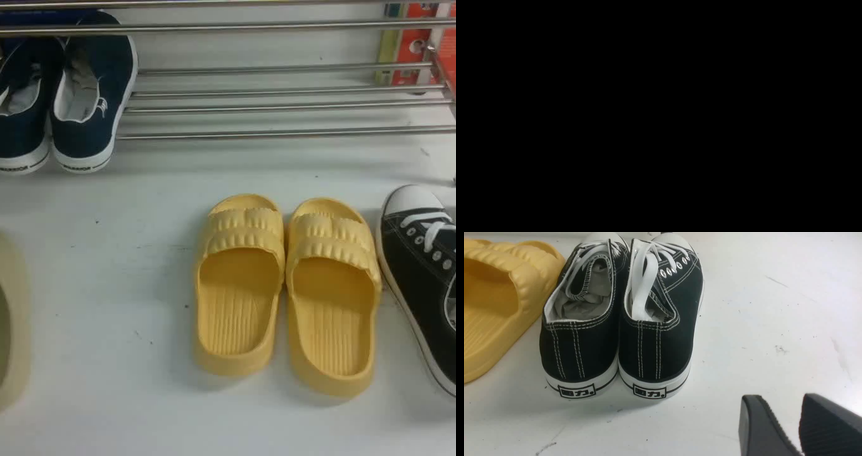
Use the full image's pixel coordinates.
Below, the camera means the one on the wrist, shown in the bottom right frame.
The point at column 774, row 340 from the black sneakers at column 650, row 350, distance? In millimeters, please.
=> 165 mm
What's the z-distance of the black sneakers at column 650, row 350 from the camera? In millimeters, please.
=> 216 mm
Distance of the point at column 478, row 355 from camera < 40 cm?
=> yes
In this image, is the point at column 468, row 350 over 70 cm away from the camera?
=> no
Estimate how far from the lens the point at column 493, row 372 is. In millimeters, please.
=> 269 mm
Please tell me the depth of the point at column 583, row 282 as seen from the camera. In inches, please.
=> 10.6 in
